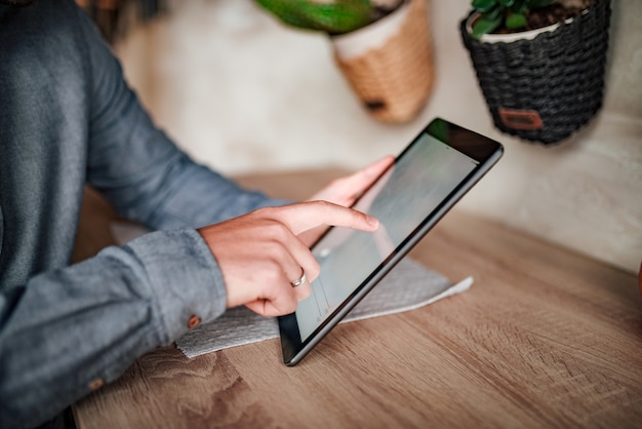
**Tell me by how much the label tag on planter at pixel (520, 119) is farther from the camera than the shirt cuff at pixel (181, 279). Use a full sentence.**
Compared with the shirt cuff at pixel (181, 279), the label tag on planter at pixel (520, 119) is farther from the lens by 21.2 centimeters.

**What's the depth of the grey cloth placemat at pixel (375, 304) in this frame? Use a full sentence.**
The grey cloth placemat at pixel (375, 304) appears at a camera distance of 78.6 centimeters.

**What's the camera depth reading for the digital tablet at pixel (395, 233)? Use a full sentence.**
The digital tablet at pixel (395, 233) lies at roughly 70.9 centimeters from the camera.

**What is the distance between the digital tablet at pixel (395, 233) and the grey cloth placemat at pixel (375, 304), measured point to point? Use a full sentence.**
The estimated distance from the grey cloth placemat at pixel (375, 304) to the digital tablet at pixel (395, 233) is 10.4 centimeters.

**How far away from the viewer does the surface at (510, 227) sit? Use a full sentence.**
The z-distance from the camera to the surface at (510, 227) is 104.0 centimeters.

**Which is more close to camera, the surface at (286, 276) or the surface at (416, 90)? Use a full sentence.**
When the surface at (286, 276) and the surface at (416, 90) are compared by distance to the camera, the closer is the surface at (286, 276).

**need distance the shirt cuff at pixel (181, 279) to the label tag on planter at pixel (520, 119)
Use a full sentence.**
A string stretched from the shirt cuff at pixel (181, 279) to the label tag on planter at pixel (520, 119) would measure 40.2 centimeters.

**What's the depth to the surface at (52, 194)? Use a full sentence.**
The surface at (52, 194) appears at a camera distance of 85.7 centimeters.

